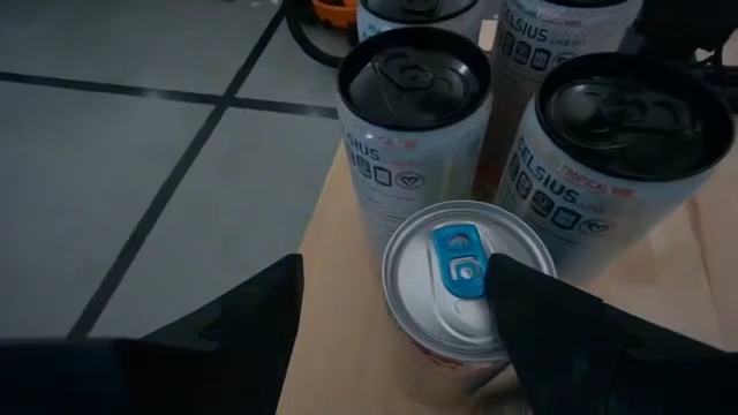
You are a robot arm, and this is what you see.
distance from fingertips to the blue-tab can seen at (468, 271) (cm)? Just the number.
1.9

